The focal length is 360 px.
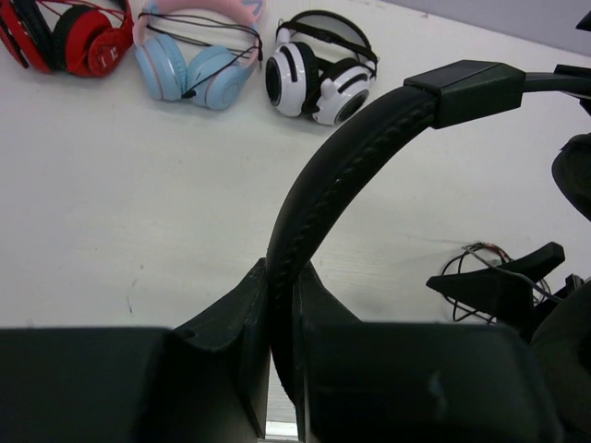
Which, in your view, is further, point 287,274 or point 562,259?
point 562,259

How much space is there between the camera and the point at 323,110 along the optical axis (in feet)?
1.635

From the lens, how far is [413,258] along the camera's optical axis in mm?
541

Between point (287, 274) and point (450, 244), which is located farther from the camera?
point (450, 244)

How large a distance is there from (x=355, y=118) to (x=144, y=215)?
1.413ft

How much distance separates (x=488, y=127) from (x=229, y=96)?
0.446 meters

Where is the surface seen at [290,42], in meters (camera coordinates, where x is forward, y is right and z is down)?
(0.484, -0.010, -0.247)

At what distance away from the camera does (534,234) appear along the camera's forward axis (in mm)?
594

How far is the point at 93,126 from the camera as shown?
49.1 centimetres

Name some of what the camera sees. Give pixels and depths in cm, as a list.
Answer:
- headphones [351,138]: 10.5 cm
- white tabletop [138,221]: 47.5 cm

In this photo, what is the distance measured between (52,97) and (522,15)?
0.784 m

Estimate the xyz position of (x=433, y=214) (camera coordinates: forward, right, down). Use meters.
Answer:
(0.565, 0.212, -0.018)

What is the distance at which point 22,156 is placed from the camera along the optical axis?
1.523 ft

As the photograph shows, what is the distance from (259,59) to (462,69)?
1.621ft

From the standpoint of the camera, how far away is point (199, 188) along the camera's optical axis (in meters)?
0.501

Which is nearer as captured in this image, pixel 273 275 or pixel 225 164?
pixel 273 275

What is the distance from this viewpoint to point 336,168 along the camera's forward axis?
104mm

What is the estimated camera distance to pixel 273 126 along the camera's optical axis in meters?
0.544
